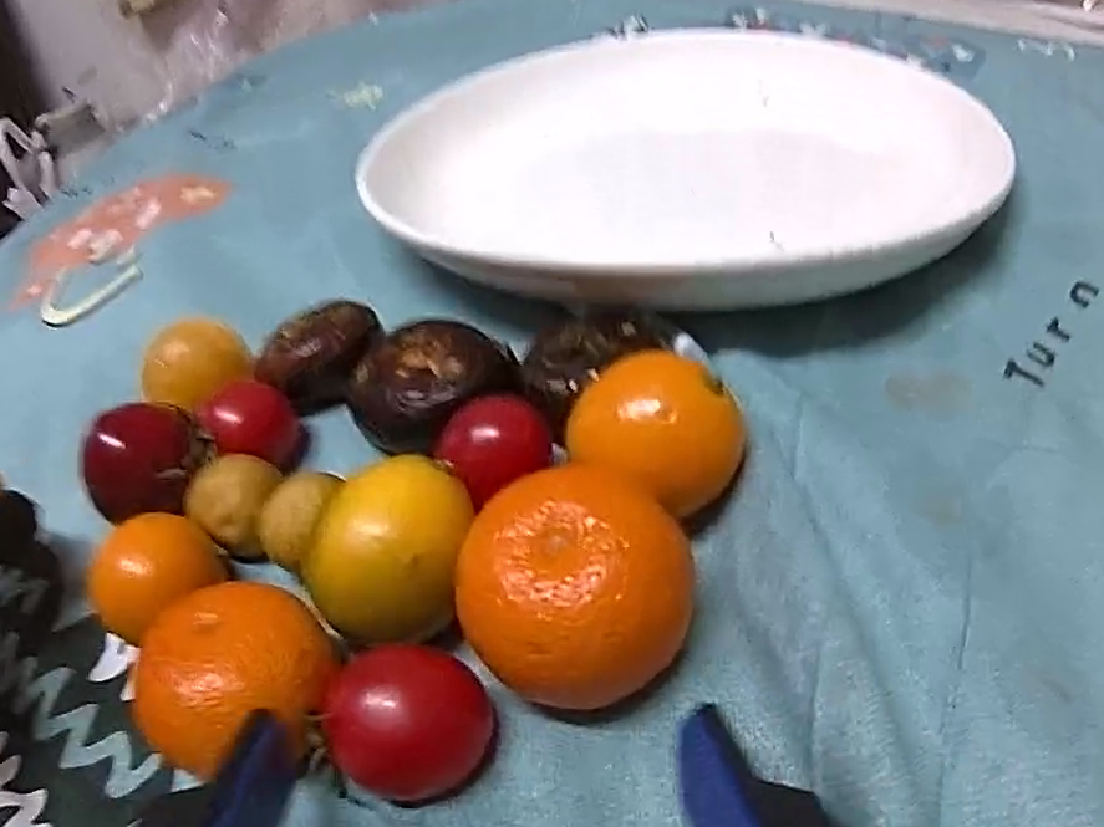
Seen from the camera, is the motion right or left when the hand shifts sideways from where the large mandarin at (571, 586) is to where the yellow tomato at (387, 547) is?
Options: right | left
left
To nest the large mandarin at (571, 586) onto the yellow tomato at (387, 547), which horizontal direction must the large mandarin at (571, 586) move as the camera sees it: right or left?
Options: left | right
left
